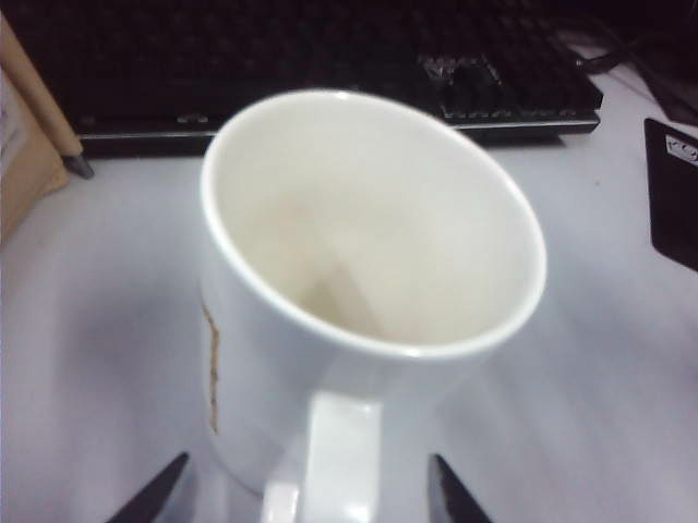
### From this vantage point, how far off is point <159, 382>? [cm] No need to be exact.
It's roughly 20 centimeters from the lens.

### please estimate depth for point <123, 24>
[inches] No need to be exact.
Its depth is about 11 inches.

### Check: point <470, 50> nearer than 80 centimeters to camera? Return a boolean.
True

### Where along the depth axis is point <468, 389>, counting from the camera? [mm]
Somewhere near 232 millimeters.

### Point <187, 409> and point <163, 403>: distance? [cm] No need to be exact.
1 centimeter or so.

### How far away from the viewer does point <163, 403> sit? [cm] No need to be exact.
Its depth is about 19 centimeters.

